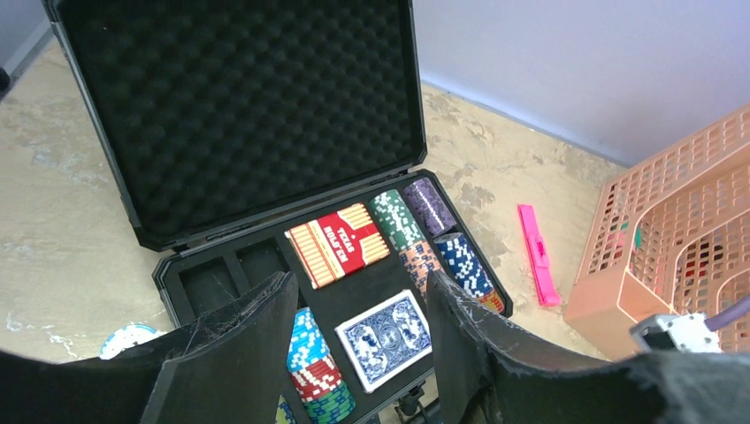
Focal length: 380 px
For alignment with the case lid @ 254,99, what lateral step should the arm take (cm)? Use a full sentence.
Compared with the fingertips, the case lid @ 254,99 sits off to the side by 11.6 cm left.
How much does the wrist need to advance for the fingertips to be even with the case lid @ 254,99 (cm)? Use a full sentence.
The forward distance from the fingertips along the tool axis to the case lid @ 254,99 is 25.3 cm.
